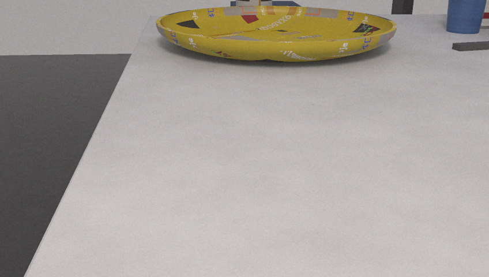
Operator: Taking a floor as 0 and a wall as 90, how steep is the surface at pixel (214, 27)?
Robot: 21°
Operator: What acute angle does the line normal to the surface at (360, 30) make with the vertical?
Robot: 26°
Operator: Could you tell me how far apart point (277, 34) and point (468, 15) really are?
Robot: 10.1 inches
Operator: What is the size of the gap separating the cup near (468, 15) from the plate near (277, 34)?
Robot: 5.0 inches
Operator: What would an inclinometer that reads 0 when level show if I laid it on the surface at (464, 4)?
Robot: 88°
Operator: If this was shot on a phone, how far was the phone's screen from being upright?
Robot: 21°
